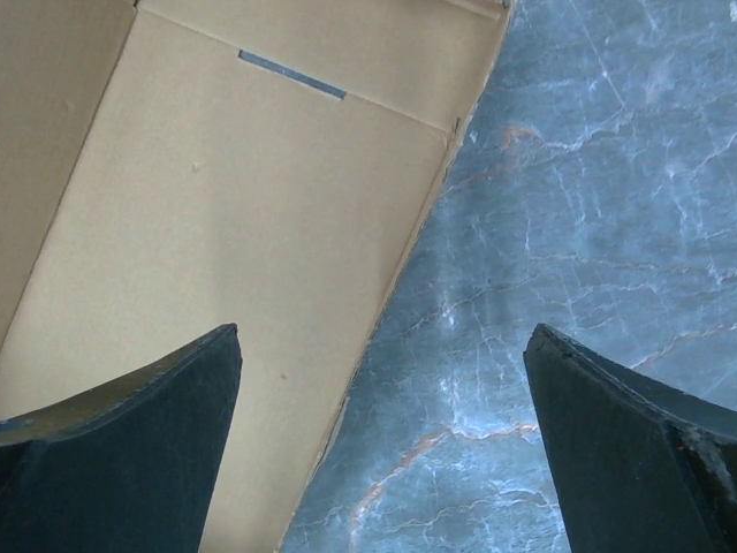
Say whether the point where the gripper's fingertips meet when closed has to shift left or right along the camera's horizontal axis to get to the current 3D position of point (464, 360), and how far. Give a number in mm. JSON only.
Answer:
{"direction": "right", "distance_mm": 45}

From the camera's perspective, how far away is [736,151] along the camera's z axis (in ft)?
0.788

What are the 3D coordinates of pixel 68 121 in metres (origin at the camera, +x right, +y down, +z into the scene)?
(-0.151, -0.078, 0.255)

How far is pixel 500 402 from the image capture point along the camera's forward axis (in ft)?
0.821

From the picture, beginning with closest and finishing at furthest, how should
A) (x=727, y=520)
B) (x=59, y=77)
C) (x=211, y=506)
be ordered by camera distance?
(x=727, y=520) → (x=59, y=77) → (x=211, y=506)

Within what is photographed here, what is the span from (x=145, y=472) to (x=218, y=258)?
0.586 feet

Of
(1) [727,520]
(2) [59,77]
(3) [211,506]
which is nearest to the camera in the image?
(1) [727,520]

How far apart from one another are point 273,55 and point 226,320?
0.455 ft

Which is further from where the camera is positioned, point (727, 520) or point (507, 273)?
point (507, 273)

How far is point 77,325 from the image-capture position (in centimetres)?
26.7

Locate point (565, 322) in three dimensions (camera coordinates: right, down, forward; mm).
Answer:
(100, 23, 247)

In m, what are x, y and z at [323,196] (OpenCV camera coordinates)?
(-0.023, -0.041, 0.256)

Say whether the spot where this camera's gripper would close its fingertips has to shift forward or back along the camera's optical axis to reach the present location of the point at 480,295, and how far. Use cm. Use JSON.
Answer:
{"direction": "forward", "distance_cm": 10.1}

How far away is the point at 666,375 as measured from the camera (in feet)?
0.800

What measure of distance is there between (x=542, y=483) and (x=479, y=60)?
21.7 cm

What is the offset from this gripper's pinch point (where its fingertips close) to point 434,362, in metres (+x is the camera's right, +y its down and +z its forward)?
(0.030, 0.026, 0.103)

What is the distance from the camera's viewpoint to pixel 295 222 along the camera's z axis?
257 mm

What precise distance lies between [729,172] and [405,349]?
0.608ft

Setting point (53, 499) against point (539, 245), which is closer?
point (53, 499)

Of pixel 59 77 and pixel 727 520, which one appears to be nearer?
pixel 727 520

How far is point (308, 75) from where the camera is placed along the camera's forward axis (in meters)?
0.256

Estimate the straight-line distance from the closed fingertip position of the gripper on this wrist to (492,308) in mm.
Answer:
116

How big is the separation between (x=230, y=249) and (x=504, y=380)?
0.156 m

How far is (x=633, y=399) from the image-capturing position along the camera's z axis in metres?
0.087

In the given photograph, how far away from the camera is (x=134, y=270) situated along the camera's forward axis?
0.264 m

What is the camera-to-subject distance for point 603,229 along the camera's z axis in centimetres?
24.6

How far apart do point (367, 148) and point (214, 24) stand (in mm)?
102
